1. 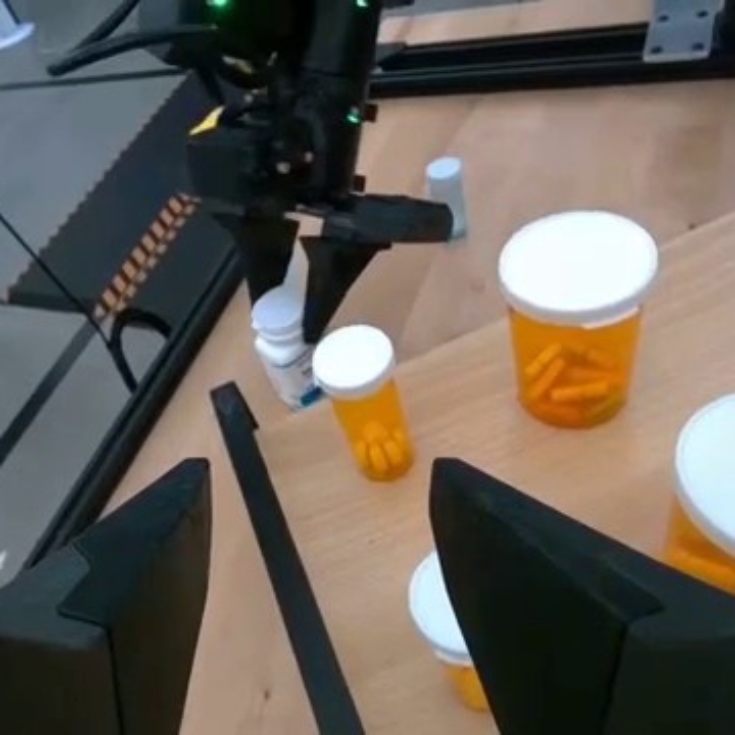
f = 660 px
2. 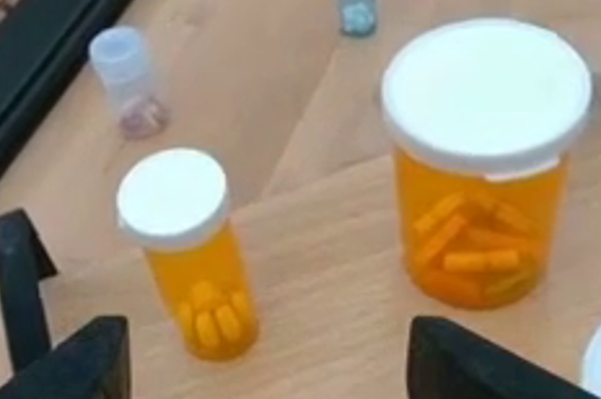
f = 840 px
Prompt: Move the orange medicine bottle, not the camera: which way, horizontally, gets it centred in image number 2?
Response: left

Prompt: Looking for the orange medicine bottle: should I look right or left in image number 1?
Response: right

